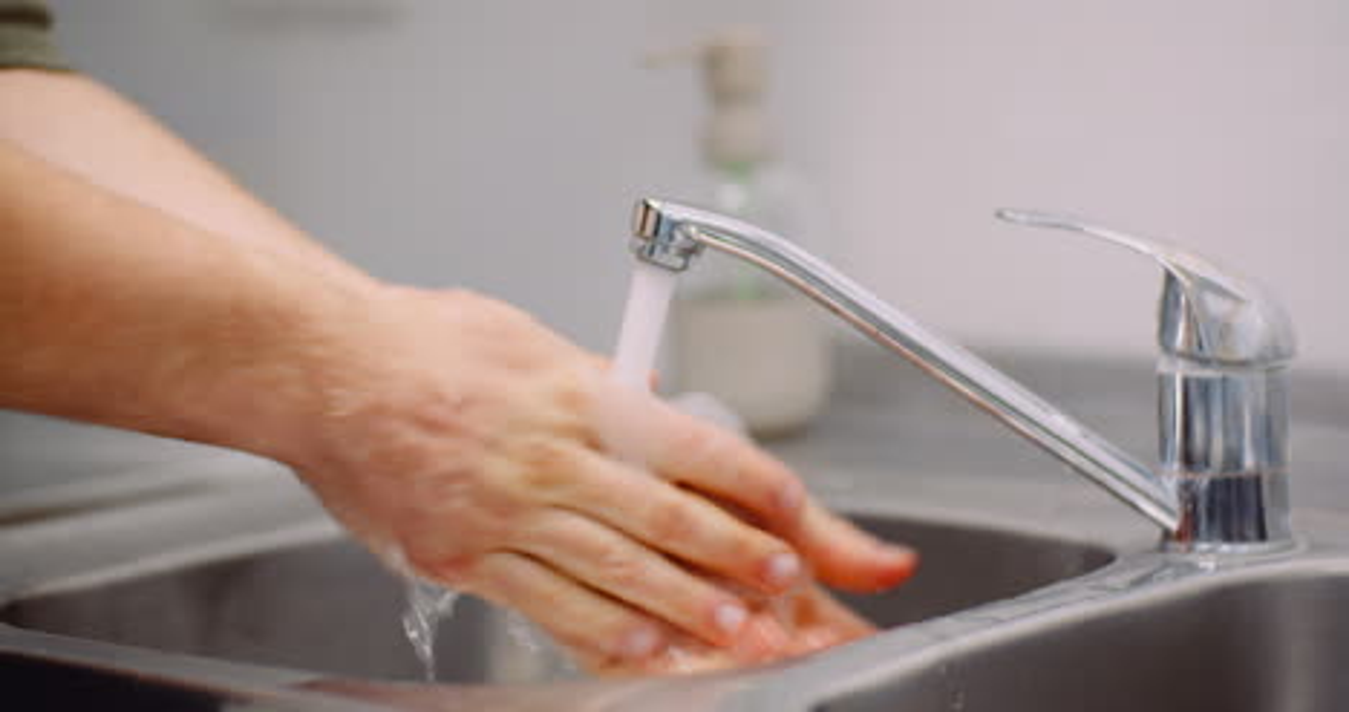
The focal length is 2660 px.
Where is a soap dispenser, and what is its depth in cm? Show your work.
Position in the image: (733, 295)
Endpoints: (730, 30), (765, 436)
Span in the image = √((765 - 730)² + (436 - 30)²) = 408 px
Actual span ≈ 17.9 cm
Depth = focal length × actual span / span in the image = 2660 × 17.9 / 408 = 116.7 cm
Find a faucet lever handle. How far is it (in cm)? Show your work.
Position in the image: (1197, 301)
Endpoints: (998, 211), (1289, 356)
Span in the image = √((1289 - 998)² + (356 - 211)²) = 325 px
Actual span ≈ 10.4 cm
Depth = focal length × actual span / span in the image = 2660 × 10.4 / 325 = 85.1 cm
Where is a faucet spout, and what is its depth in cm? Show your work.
Position in the image: (909, 338)
Endpoints: (644, 200), (1180, 517)
Span in the image = √((1180 - 644)² + (517 - 200)²) = 623 px
Actual span ≈ 19.3 cm
Depth = focal length × actual span / span in the image = 2660 × 19.3 / 623 = 82.4 cm
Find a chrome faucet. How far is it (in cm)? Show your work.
Position in the image: (1191, 373)
Endpoints: (638, 217), (1284, 448)
Span in the image = √((1284 - 638)² + (448 - 217)²) = 686 px
Actual span ≈ 22.0 cm
Depth = focal length × actual span / span in the image = 2660 × 22.0 / 686 = 85.3 cm
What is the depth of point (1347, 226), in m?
1.073
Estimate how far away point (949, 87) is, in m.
1.202
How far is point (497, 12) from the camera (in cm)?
132.8
